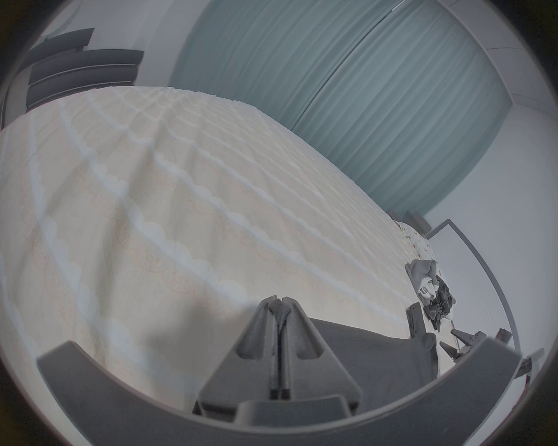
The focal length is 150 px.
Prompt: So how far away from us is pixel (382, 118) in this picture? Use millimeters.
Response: 1020 mm or so.

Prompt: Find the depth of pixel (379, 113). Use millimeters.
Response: It's roughly 1006 mm from the lens.

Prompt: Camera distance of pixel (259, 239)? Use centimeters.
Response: It's about 17.7 cm away.

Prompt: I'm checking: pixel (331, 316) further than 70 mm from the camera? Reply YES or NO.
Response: YES

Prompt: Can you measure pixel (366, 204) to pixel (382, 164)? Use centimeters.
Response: The distance is about 84.9 cm.

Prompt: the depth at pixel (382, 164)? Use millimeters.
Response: 1240 mm or so.

